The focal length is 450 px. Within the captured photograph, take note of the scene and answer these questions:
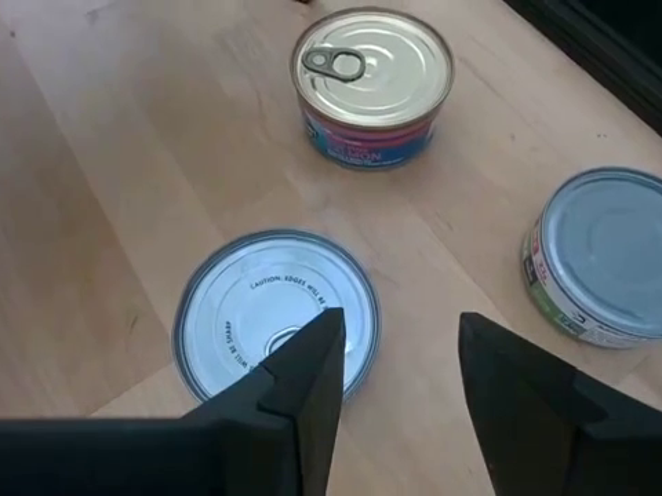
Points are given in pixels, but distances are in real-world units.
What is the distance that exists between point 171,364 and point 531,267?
17.5 cm

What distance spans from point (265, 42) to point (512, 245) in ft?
0.67

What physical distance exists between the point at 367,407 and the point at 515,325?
81mm

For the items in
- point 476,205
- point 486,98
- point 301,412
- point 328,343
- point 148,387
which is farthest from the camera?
point 486,98

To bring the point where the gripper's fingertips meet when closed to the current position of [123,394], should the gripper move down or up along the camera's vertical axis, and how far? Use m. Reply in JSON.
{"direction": "down", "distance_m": 0.047}

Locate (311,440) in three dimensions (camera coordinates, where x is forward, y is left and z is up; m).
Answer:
(0.067, 0.003, -0.029)

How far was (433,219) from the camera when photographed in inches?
9.33

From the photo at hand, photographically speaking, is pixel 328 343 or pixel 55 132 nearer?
pixel 328 343

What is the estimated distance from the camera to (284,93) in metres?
0.28

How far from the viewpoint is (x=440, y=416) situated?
0.20 metres

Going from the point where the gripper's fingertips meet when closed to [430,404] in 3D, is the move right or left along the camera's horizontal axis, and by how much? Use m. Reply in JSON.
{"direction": "right", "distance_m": 0.026}

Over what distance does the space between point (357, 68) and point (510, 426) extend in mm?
200

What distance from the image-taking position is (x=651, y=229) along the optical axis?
19.2 centimetres

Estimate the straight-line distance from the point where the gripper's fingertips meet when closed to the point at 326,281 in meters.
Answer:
0.09

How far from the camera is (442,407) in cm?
19.8

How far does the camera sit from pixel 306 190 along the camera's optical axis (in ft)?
0.81

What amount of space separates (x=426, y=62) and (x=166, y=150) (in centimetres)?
15.3

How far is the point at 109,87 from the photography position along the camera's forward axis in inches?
11.20

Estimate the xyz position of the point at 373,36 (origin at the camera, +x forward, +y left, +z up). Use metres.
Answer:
(0.238, -0.023, 0.113)

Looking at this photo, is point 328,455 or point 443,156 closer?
point 328,455

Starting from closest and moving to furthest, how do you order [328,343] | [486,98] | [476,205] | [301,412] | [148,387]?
[301,412], [328,343], [148,387], [476,205], [486,98]

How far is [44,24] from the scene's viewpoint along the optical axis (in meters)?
0.31

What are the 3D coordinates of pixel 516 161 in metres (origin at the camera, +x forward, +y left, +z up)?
(0.250, -0.107, 0.050)

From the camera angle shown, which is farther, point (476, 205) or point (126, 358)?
point (476, 205)

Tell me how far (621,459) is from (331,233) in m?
0.19

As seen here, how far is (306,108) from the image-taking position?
22.8 cm

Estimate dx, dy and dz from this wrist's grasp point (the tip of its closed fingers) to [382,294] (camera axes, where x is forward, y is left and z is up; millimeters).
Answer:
(113, -7, -4)
